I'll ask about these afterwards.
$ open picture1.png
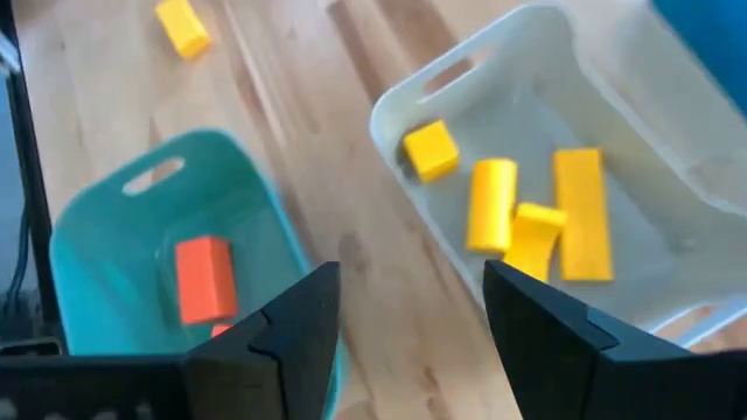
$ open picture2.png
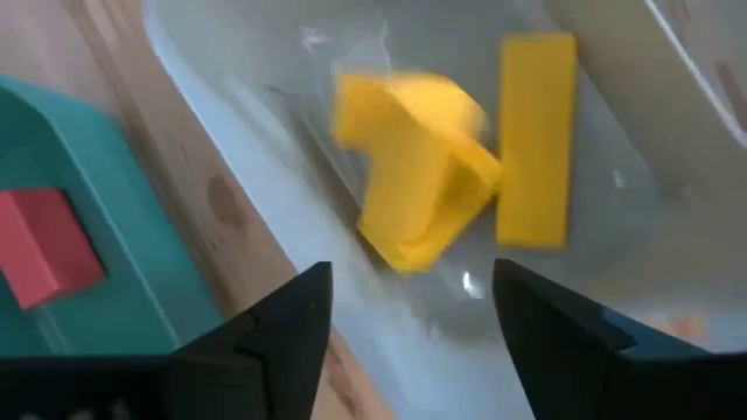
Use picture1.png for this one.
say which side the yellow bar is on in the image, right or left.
Right.
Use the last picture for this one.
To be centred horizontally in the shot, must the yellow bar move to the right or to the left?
Left.
